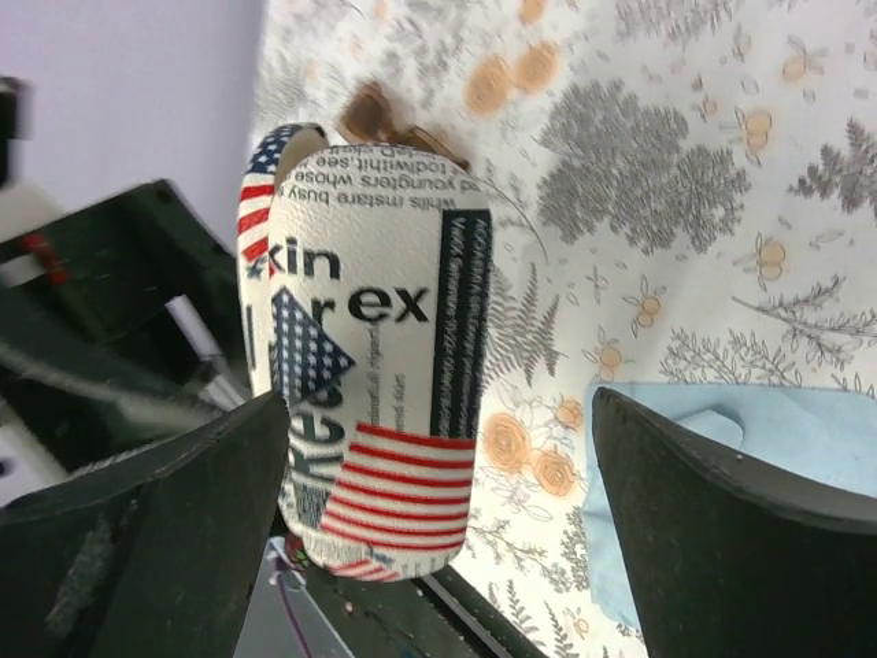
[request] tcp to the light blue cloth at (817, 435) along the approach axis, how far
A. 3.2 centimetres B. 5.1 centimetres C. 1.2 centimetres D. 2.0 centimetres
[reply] A
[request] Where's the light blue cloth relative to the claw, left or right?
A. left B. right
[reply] B
